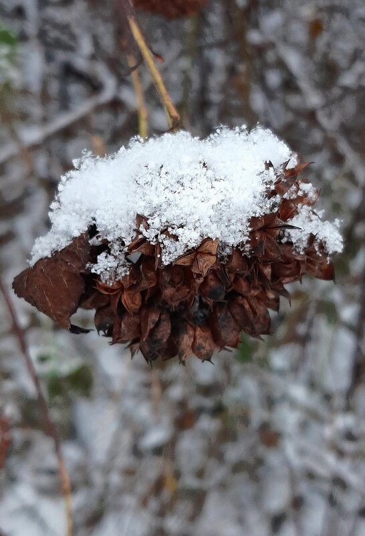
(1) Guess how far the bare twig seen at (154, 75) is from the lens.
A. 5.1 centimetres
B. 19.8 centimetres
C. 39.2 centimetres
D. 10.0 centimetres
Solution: D
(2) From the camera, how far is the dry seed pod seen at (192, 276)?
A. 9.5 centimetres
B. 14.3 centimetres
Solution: A
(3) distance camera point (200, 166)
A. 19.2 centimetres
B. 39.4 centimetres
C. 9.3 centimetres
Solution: C
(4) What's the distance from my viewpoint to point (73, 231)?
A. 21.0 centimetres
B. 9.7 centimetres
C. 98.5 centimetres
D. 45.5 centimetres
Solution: B
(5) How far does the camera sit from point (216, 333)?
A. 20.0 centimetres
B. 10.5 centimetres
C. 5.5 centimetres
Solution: B
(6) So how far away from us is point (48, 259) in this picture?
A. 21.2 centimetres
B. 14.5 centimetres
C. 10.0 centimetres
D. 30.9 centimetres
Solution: C
